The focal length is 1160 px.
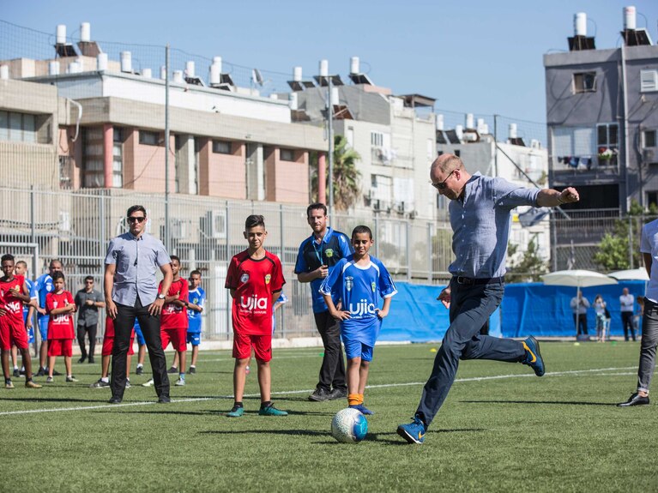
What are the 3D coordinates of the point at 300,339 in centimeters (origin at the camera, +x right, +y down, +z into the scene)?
(-88, 288, 3589)

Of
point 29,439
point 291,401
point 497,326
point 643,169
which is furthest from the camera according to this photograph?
point 643,169

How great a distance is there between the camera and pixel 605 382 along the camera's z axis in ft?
48.6

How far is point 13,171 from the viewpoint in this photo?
46.1m

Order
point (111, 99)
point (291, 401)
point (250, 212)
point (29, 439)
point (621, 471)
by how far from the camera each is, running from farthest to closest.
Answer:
point (111, 99) → point (250, 212) → point (291, 401) → point (29, 439) → point (621, 471)

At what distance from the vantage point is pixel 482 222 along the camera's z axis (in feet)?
27.2

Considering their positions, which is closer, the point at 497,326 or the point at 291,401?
the point at 291,401

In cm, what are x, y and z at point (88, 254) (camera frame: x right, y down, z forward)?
(-608, 20, 2932)

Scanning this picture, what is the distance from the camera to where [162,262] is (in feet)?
42.8

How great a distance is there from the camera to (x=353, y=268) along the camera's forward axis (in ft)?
36.1

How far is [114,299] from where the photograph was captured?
42.3ft

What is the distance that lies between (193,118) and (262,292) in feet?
151

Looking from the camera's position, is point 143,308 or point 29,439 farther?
point 143,308

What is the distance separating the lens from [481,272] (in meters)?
8.38

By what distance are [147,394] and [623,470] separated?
8.45 m

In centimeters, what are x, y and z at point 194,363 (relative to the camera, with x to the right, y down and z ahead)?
(-225, 195, 1937)

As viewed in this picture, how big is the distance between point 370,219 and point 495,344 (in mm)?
28990

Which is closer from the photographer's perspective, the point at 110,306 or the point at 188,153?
the point at 110,306

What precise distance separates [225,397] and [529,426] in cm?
521

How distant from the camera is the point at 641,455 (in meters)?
7.24

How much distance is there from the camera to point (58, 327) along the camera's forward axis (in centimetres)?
1816

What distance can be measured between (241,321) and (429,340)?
27.7m

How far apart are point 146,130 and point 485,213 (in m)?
47.9
